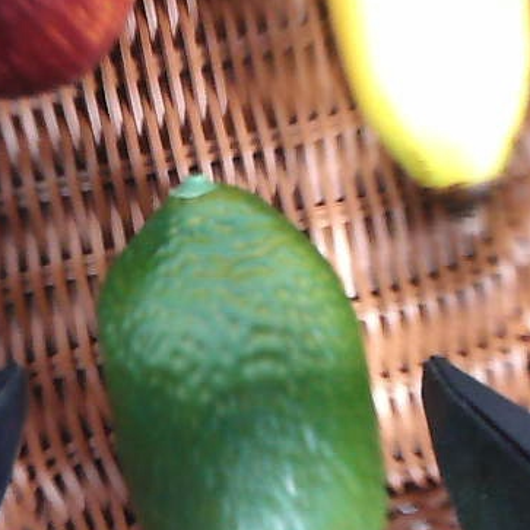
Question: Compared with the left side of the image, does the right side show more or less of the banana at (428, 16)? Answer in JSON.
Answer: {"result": "more"}

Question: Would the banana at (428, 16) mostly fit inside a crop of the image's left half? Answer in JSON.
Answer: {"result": "no"}

